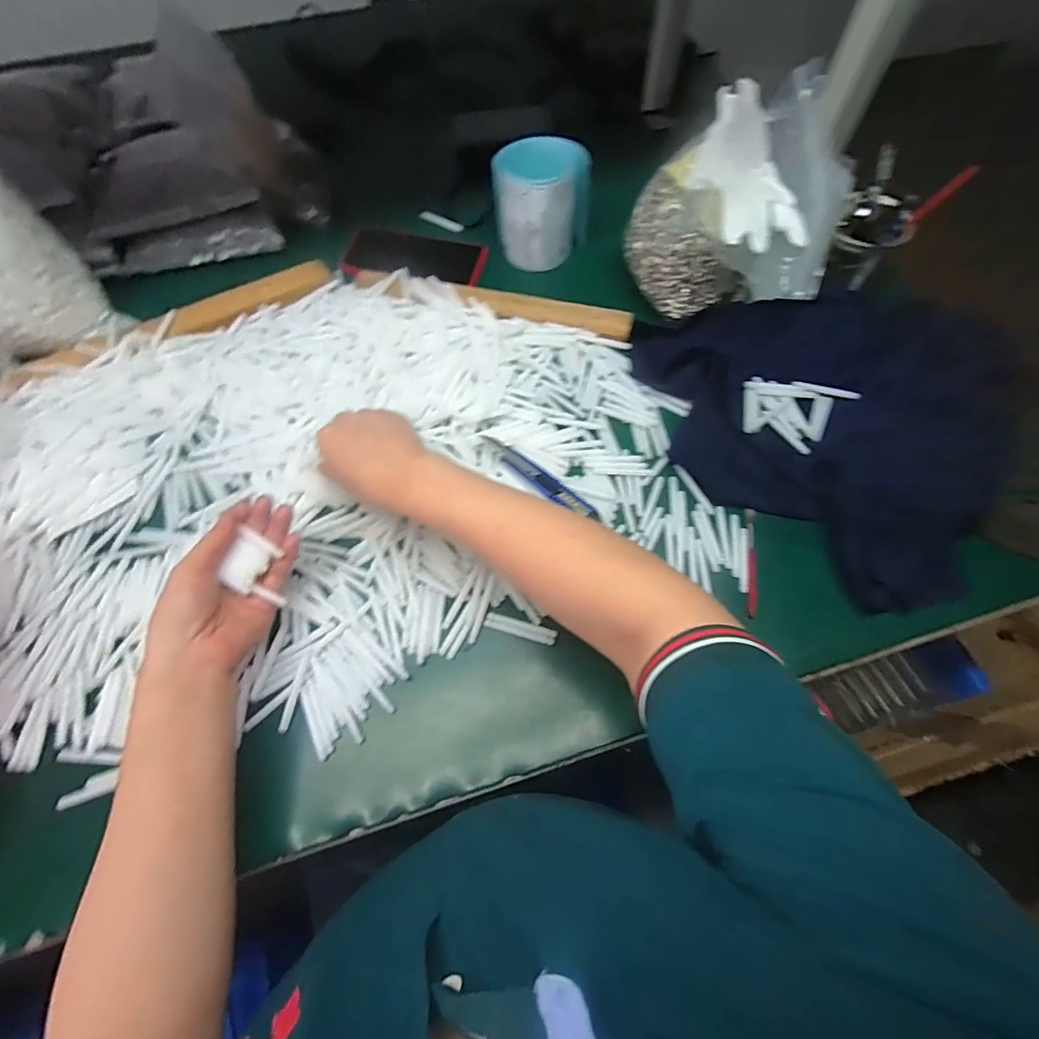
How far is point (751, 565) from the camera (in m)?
0.436
